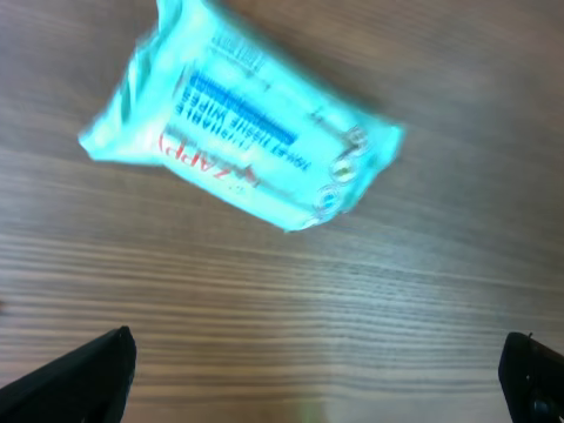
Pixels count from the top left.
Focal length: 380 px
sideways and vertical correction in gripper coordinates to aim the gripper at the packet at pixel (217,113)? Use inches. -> To line the gripper up with the packet at pixel (217,113) in its own frame, it should move 1.5 in to the left and 1.7 in up.
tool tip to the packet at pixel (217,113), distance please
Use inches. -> The fingertips are 3.7 in from the packet at pixel (217,113).
